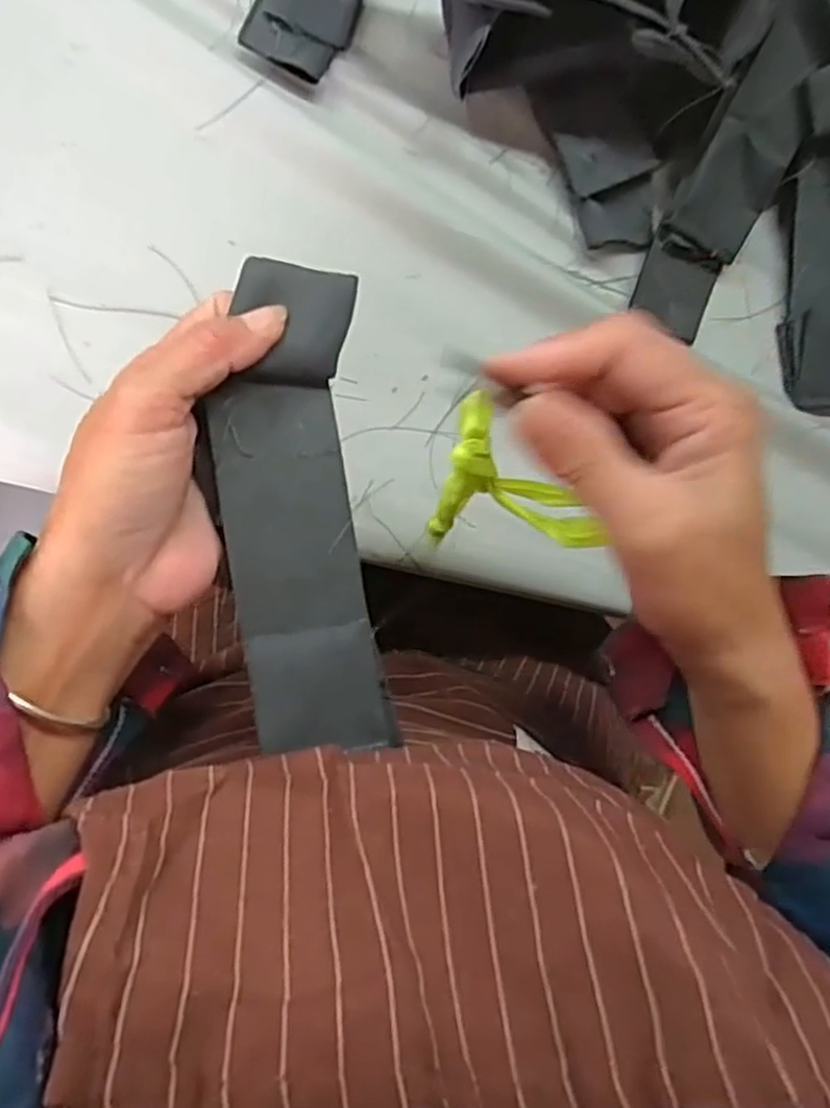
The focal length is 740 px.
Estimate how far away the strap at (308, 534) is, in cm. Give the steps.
Edge pixels: (264, 259), (311, 747)
Actual size ≈ 17.4 cm
Apparent size = √((311 - 264)² + (747 - 259)²) = 490 px
Depth = focal length × actual size / apparent size = 740 × 17.4 / 490 = 26.3 cm
